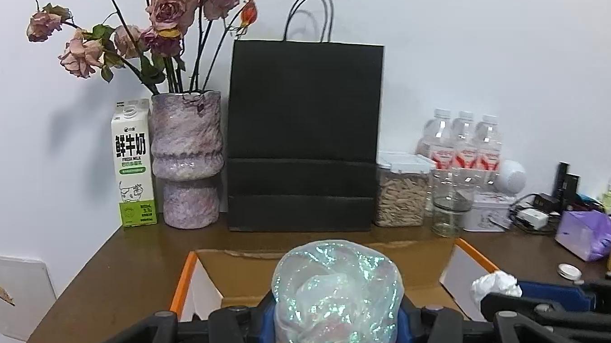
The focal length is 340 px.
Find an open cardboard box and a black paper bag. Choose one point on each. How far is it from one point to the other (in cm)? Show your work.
Open cardboard box: at (469, 270), depth ≈ 38.5 cm
Black paper bag: at (307, 139), depth ≈ 54.4 cm
Difference across the image ≈ 28.3 cm
Depth difference = 54.4 - 38.5 = 15.9 cm
Distance = √(difference across the image² + depth difference²) = √(28.3² + 15.9²) = 32.5 cm
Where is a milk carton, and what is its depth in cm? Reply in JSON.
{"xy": [133, 166], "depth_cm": 52.0}
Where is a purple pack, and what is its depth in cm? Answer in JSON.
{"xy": [586, 236], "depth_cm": 50.7}
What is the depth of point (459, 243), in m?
0.412
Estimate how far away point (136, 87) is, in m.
0.558
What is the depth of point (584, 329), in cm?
10.4
